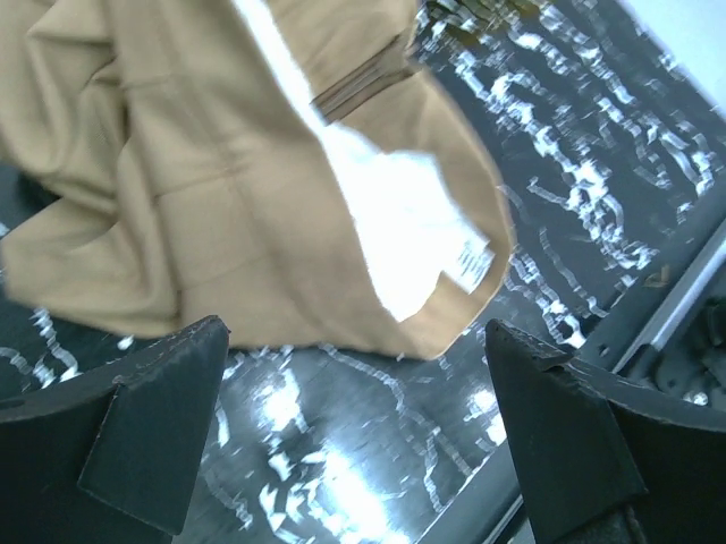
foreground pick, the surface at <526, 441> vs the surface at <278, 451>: the surface at <526, 441>
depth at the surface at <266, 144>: 17.4 cm
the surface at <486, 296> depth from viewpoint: 29.0 cm
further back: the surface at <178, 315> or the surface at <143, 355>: the surface at <178, 315>
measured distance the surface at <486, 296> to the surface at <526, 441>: 18.0 cm
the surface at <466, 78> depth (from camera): 39.6 cm
